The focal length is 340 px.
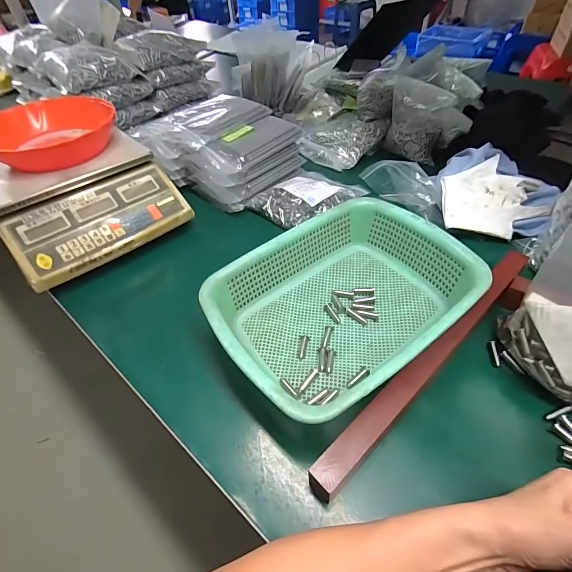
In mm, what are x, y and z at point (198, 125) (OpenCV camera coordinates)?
(-153, -281, 593)

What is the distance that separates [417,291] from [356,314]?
0.300 feet

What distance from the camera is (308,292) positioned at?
476mm

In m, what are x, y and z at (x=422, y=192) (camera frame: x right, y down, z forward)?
(0.228, -0.156, 0.570)

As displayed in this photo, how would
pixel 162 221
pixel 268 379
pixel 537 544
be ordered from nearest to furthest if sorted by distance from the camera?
1. pixel 537 544
2. pixel 268 379
3. pixel 162 221

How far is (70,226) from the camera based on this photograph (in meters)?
0.505

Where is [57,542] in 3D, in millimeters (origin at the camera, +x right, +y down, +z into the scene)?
(-945, 1062, 1392)

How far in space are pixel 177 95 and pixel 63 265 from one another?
0.595 metres

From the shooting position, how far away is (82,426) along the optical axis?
159.4 cm

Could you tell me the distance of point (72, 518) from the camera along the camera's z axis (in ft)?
4.730

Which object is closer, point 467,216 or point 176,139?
point 467,216

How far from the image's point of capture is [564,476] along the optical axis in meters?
0.243

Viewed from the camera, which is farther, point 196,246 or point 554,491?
point 196,246

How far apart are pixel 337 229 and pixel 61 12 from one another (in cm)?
85.4

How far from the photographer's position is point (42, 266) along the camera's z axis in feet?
1.547

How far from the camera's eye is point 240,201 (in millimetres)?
604

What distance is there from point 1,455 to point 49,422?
0.205m

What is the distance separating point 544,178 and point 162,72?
830 millimetres

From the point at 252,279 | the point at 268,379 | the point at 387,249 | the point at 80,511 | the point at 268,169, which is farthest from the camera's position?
the point at 80,511

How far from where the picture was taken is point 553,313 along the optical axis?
343 mm

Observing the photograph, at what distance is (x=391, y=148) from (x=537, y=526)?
0.676 meters

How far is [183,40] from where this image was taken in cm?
84.4

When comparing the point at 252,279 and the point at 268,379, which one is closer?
the point at 268,379
